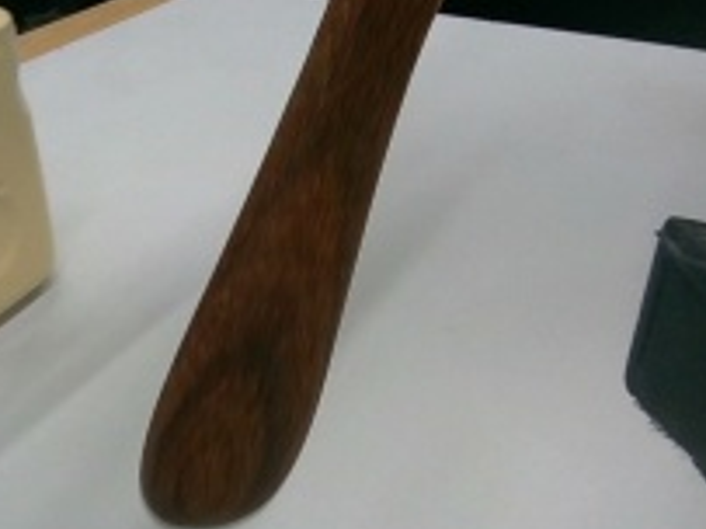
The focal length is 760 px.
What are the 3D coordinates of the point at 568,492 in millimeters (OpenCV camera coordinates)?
(63, 68, 240)

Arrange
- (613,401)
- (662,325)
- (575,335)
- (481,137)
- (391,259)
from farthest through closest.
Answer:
(481,137) → (391,259) → (575,335) → (613,401) → (662,325)

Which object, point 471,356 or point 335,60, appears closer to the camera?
point 335,60

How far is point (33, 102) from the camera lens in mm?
453

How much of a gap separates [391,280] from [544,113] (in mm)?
190

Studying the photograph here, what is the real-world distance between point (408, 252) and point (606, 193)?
113 millimetres

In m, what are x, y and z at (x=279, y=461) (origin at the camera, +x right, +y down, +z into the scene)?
(-0.012, 0.031, 0.119)

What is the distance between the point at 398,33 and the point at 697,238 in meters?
0.05

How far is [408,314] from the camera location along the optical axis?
0.997ft

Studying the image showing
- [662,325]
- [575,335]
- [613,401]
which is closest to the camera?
[662,325]

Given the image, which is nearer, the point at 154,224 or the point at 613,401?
the point at 613,401

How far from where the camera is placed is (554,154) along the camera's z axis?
0.42 meters

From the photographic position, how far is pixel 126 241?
13.03 inches

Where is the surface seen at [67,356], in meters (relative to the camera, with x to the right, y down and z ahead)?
(-0.106, 0.034, 0.267)

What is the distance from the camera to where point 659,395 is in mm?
91

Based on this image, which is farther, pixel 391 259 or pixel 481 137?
pixel 481 137

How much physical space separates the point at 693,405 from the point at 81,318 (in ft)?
0.80

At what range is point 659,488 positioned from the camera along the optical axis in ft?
0.80

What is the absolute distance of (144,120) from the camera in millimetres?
435

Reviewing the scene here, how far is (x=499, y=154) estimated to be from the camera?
0.42 meters

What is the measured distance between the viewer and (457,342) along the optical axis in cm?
29.2

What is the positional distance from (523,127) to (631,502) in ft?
0.83

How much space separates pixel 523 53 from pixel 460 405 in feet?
1.10
